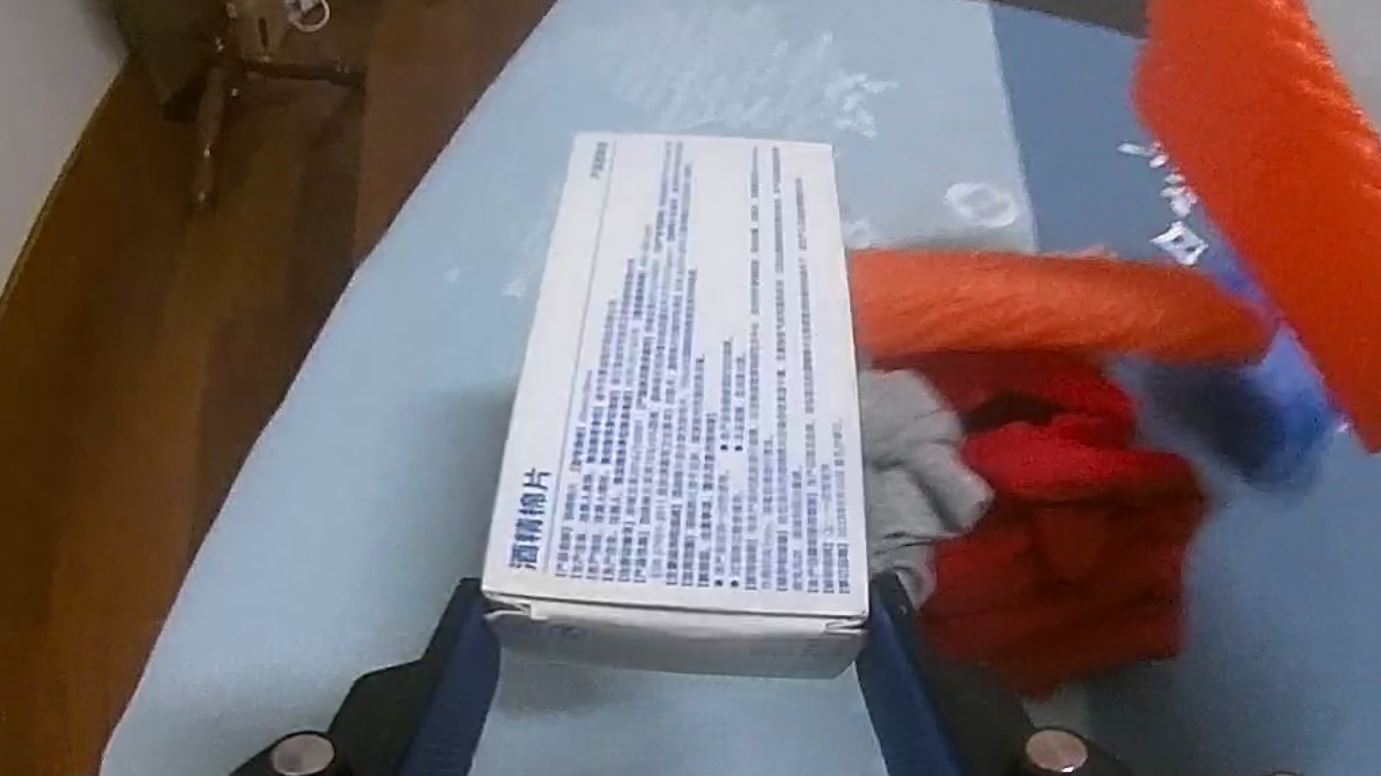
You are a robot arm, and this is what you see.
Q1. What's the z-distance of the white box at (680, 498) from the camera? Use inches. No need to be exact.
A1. 5 inches

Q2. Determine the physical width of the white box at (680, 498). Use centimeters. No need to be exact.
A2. 5 centimeters

